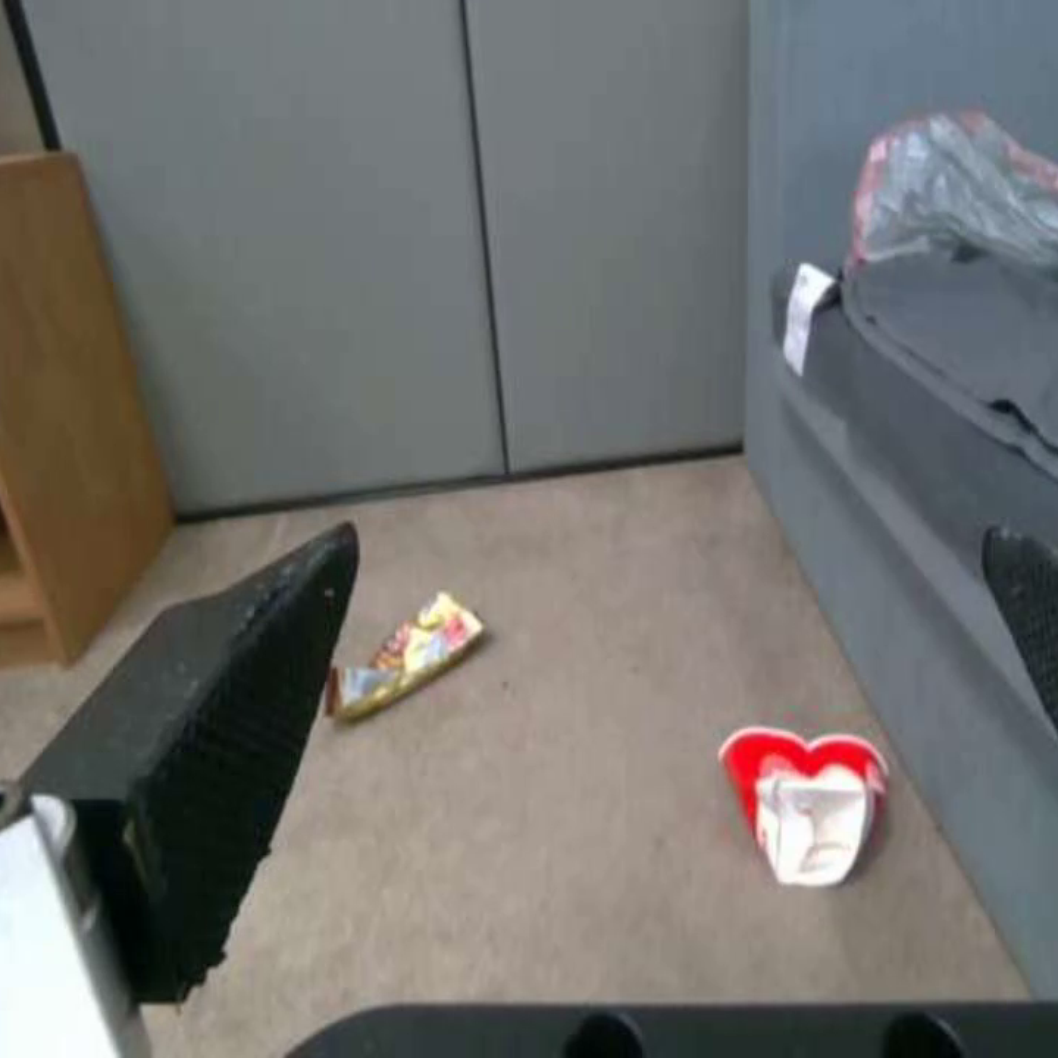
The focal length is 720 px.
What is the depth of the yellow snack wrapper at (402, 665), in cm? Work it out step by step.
Real size: about 7.2 cm
Opposite edges: (385, 641), (417, 687)
Apparent size = sqrt((417 - 385)^2 + (687 - 641)^2) = 56 px
Distance = focal length * real size / apparent size = 720 * 7.2 / 56 = 92.6 cm
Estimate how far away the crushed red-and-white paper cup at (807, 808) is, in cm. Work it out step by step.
Real size: about 12.8 cm
Opposite edges: (739, 802), (878, 815)
Apparent size = sqrt((878 - 739)^2 + (815 - 802)^2) = 140 px
Distance = focal length * real size / apparent size = 720 * 12.8 / 140 = 65.8 cm
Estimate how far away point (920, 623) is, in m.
0.64
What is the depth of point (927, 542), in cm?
60.4
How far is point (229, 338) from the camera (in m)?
1.18
